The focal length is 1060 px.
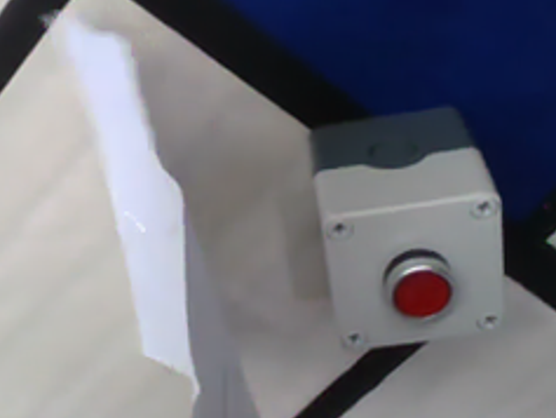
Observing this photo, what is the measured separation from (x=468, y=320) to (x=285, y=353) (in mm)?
141

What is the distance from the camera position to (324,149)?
0.491m

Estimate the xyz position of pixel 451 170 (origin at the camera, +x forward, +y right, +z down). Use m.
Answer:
(0.458, 0.074, -0.017)

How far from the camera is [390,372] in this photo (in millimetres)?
598

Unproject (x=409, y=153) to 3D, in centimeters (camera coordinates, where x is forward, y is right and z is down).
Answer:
(47.4, 5.8, -2.4)

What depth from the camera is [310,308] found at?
0.571 meters

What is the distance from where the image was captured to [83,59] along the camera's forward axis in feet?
1.576

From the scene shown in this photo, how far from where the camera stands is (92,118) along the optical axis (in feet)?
1.628

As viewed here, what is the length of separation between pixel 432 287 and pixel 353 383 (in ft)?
0.554

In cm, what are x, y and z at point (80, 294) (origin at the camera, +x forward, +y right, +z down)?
(55.6, -10.4, 4.5)

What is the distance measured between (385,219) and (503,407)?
0.221 m

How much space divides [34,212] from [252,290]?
0.399 ft

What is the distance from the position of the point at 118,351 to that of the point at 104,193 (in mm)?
101

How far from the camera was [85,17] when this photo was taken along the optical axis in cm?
47.3

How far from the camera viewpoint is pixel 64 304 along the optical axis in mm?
559

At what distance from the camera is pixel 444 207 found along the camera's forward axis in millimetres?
442

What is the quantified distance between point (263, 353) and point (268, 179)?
112 mm

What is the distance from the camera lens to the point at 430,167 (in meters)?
0.462
